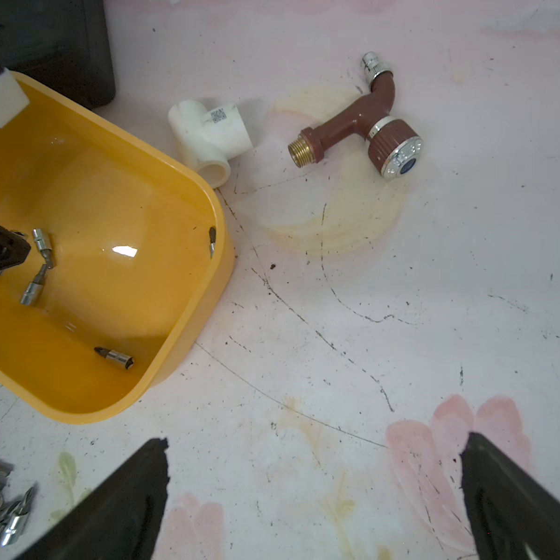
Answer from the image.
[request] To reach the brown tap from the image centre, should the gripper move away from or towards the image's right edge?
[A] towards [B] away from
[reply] A
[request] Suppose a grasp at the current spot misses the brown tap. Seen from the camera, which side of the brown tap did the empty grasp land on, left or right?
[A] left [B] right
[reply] A
